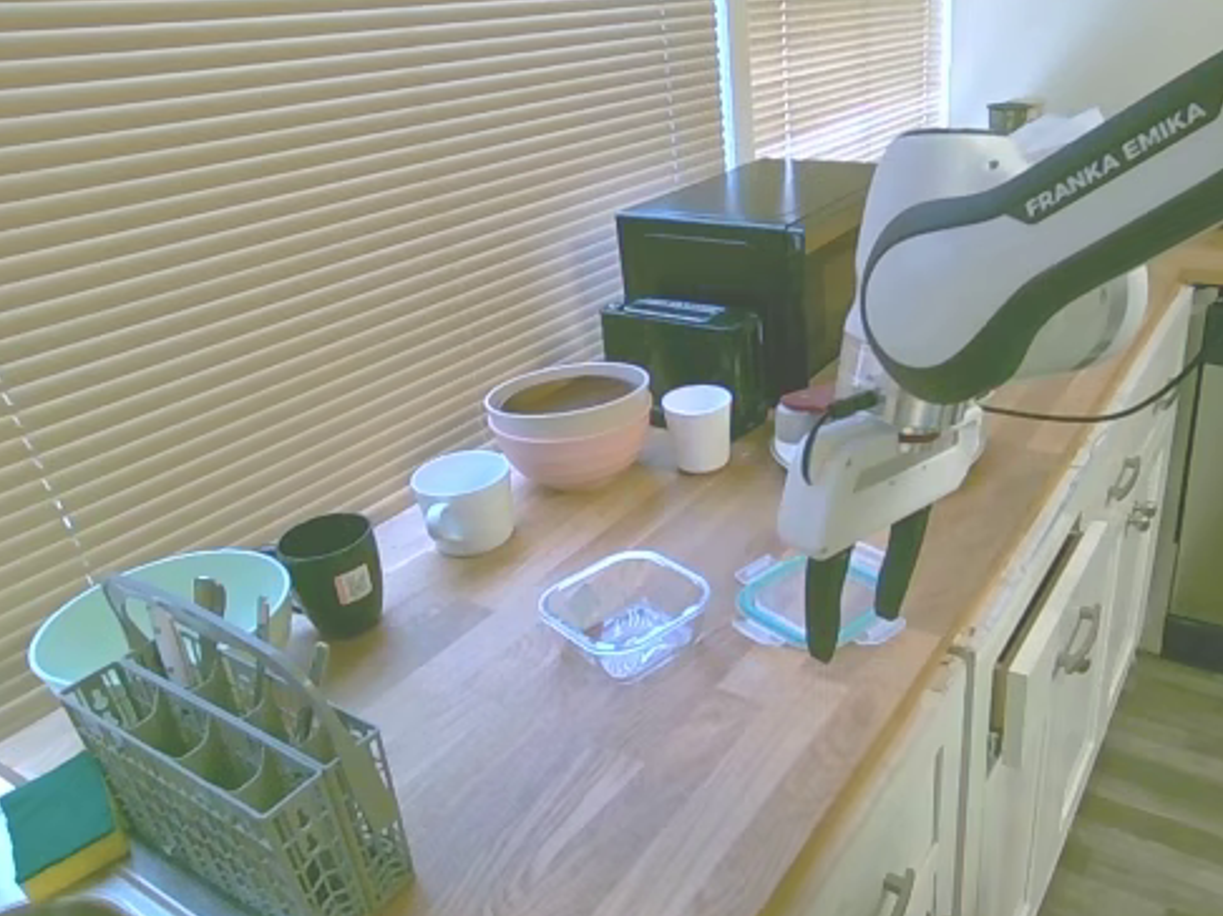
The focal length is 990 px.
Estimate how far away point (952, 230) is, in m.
0.475
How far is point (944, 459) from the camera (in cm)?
71.3
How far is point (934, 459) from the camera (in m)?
0.700
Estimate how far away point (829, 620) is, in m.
0.682
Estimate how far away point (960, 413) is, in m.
0.645
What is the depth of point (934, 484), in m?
0.713
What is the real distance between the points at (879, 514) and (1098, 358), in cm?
17.5
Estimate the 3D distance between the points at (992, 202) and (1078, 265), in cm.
5.2
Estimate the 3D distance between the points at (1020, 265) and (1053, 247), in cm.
1.7
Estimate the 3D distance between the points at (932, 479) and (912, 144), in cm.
23.6
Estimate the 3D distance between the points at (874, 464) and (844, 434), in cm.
4.4
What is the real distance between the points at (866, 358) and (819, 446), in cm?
6.9
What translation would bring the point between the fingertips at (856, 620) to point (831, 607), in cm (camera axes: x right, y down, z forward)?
-2.4, -1.7, -5.7
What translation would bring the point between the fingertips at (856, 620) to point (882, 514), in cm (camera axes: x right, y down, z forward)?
0.9, -8.1, -6.9
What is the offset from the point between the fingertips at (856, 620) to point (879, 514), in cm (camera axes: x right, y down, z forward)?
0.7, -8.1, -7.2
